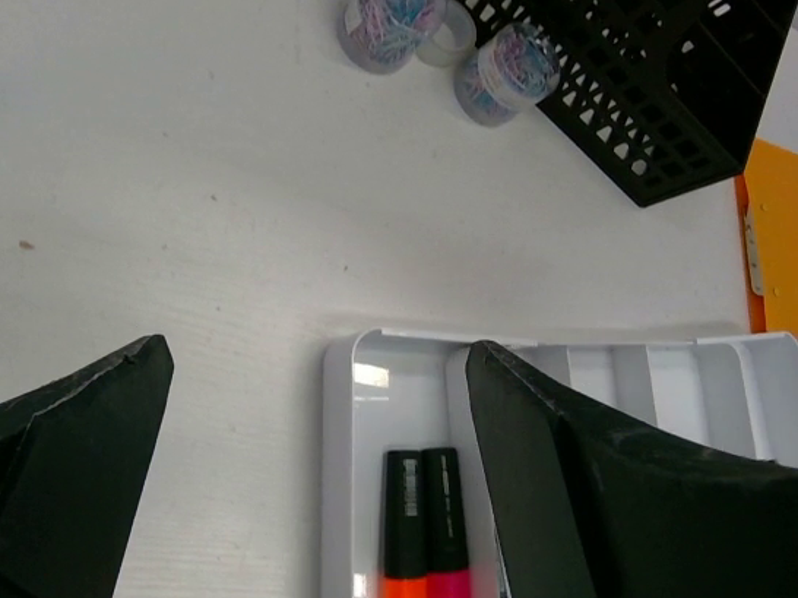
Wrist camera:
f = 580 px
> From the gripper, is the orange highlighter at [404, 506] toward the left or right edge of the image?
Right
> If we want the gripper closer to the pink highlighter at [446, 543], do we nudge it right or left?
Right
